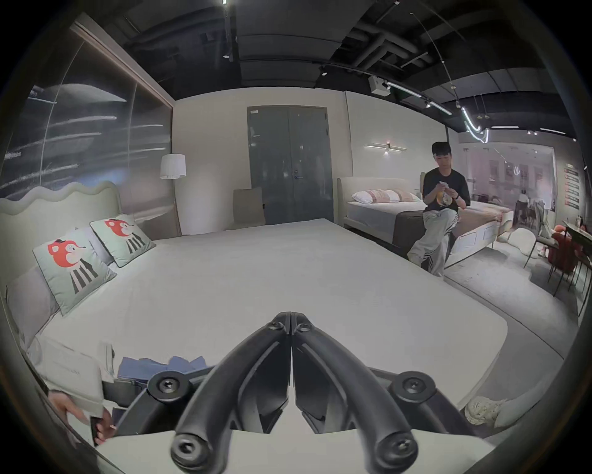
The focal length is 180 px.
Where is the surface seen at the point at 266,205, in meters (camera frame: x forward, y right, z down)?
(2.918, -0.507, -0.544)

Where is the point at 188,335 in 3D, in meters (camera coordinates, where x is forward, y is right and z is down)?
(0.321, -0.254, 0.230)

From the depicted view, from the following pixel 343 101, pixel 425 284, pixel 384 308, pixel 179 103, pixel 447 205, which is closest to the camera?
pixel 384 308

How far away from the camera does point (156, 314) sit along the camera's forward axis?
1.231 feet

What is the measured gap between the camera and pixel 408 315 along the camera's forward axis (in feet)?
1.138

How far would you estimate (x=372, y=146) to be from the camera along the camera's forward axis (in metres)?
2.985

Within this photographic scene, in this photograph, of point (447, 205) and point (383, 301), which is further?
point (447, 205)

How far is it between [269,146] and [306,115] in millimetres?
894

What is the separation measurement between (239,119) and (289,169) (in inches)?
49.38

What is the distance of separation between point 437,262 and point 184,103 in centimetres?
418.7

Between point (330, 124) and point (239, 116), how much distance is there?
1620 mm

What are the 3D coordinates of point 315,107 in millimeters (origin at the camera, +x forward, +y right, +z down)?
(2604, 359, -2367)

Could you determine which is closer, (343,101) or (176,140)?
(176,140)

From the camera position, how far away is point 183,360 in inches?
9.51

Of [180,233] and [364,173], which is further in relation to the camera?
[364,173]

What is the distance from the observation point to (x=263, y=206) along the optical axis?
2058 mm

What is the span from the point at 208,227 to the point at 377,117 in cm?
395.7

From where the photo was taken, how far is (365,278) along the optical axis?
536mm

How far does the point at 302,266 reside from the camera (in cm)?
66.3

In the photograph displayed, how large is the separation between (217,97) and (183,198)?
1896 mm

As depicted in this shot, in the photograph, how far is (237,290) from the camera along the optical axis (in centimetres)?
51.7

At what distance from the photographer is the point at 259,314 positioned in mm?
408

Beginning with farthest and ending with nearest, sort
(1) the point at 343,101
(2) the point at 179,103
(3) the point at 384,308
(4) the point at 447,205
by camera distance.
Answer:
1. (1) the point at 343,101
2. (2) the point at 179,103
3. (4) the point at 447,205
4. (3) the point at 384,308
